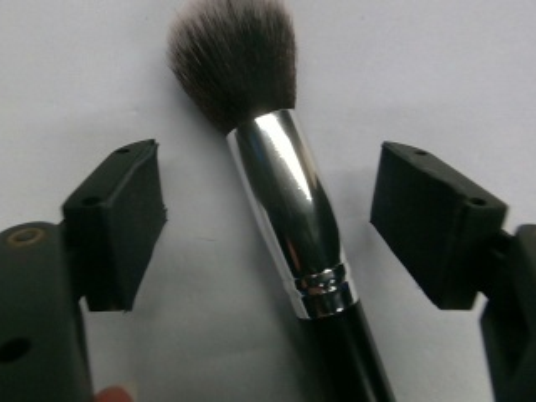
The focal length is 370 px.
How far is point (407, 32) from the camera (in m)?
0.115
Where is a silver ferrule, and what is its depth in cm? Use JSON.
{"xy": [273, 158], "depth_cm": 8.7}
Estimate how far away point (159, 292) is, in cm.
9.9
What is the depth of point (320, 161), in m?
0.107
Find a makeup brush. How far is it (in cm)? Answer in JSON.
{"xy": [231, 36], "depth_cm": 8.4}
